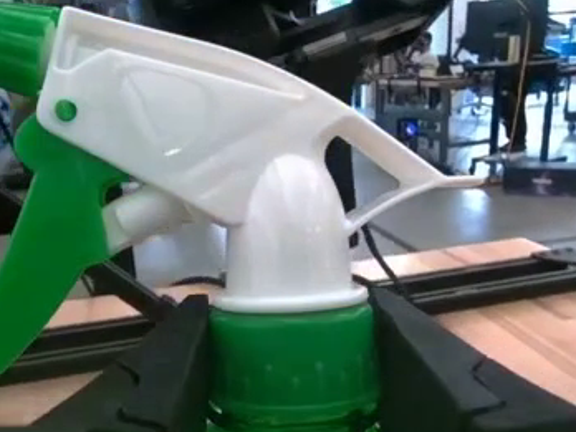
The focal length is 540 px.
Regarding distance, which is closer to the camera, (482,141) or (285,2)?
(285,2)

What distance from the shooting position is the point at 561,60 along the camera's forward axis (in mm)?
4662

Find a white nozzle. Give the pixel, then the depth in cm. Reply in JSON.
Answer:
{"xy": [204, 108], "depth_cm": 9.0}

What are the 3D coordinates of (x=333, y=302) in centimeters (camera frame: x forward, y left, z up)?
(8.8, -0.7, -1.4)

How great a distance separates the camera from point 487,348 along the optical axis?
55.7cm

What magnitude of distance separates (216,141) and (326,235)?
0.080 feet

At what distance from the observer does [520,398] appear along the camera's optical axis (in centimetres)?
6.8

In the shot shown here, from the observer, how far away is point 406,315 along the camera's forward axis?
0.093 metres

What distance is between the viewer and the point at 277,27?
212mm

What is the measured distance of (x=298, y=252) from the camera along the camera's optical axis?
8.7 centimetres

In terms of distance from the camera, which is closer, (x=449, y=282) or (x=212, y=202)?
(x=212, y=202)

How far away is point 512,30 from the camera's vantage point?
4.559m

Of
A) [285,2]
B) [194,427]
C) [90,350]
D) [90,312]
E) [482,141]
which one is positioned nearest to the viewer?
[194,427]

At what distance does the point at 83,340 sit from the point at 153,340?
525 mm

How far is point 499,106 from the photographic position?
481.4 cm

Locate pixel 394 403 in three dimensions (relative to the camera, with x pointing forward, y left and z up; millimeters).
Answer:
(82, -16, -28)

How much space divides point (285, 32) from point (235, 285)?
150 millimetres
